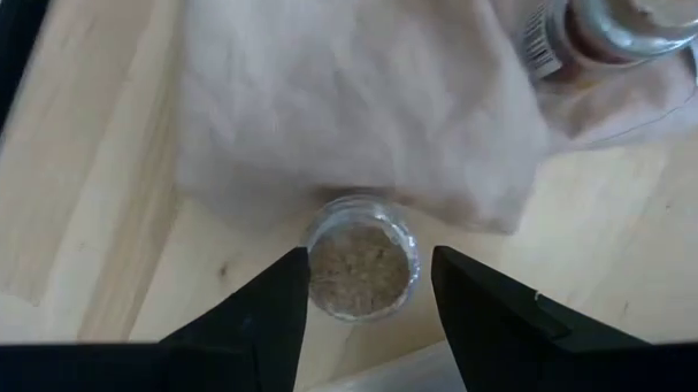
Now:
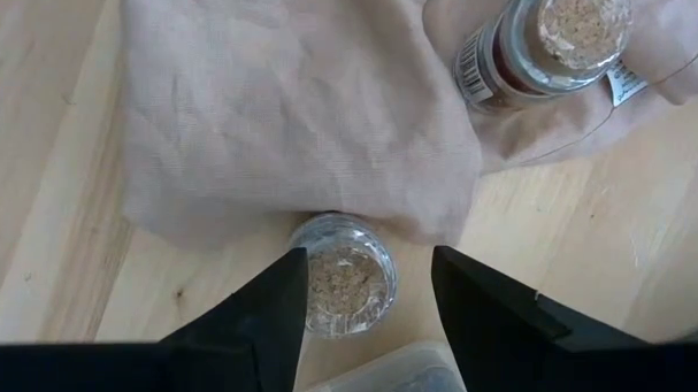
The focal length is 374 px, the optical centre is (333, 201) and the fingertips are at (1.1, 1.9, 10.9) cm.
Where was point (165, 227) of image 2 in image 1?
[213, 199]
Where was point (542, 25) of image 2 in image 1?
out of view
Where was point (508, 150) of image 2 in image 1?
[575, 129]
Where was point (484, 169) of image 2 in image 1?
[548, 148]
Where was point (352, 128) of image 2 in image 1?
[407, 99]
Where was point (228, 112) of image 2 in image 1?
[281, 79]
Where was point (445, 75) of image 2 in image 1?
[508, 45]
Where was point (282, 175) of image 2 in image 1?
[333, 147]
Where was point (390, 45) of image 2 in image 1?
[449, 14]
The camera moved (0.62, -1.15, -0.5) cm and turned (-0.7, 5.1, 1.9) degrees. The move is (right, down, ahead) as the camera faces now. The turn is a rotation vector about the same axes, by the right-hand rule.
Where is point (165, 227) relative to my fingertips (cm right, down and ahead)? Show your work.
In image 1: (213, 199)
Lens distortion: small
With the camera's turn undone = (213, 199) rotated by (0.7, -5.1, -1.9) degrees = (175, 199)
Shift in y = 199 - 227 = -28 px
Pixels from centre = 199 - 201 = -2 px
Depth = (focal length * move down - pixels from centre * move ahead) / shift = (374 * (-1.15) - (-2) * (-0.5)) / (-28) = (-430.1 - 1) / (-28) = -431.1 / (-28) = 15.4 cm
Right of the camera = (x - centre x) * depth / focal length = (165 - 333) * 15.4 / 374 = -6.9 cm
Down from the camera = (y - centre y) * depth / focal length = (227 - 201) * 15.4 / 374 = 1.1 cm
From the fingertips = (right, down, depth) - fingertips = (-6.9, 1.1, 15.4) - (1.1, 1.9, 10.9) = (-8.0, -0.8, 4.5) cm
Between the fingers? no
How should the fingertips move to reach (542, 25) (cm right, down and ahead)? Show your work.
In image 1: out of view, so can't triangulate
Depth: about 11.3 cm
Right of the camera = (x - centre x) * depth / focal length = (542 - 333) * 11.3 / 374 = 6.3 cm
Down from the camera = (y - centre y) * depth / focal length = (25 - 201) * 11.3 / 374 = -5.3 cm
From the fingertips = (right, down, depth) - fingertips = (6.3, -5.3, 11.3) - (1.1, 1.9, 10.9) = (5.2, -7.2, 0.4) cm
Between the fingers? no
